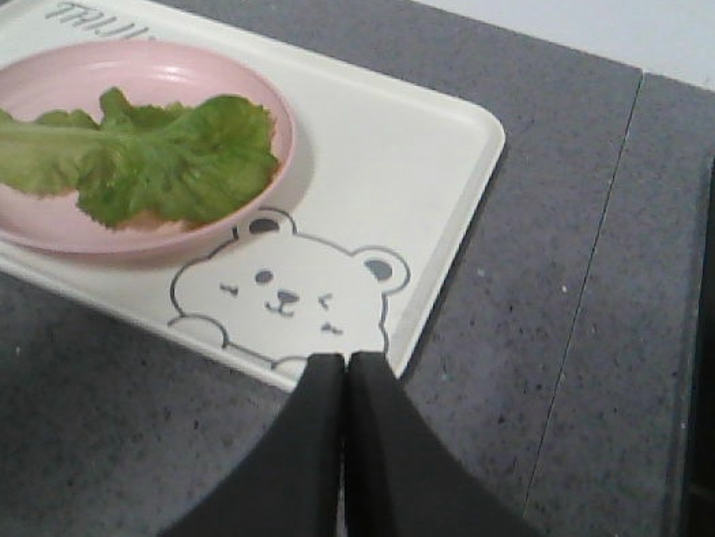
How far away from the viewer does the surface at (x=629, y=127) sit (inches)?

20.0in

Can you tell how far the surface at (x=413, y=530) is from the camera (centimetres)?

6.7cm

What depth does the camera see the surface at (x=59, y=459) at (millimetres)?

279mm

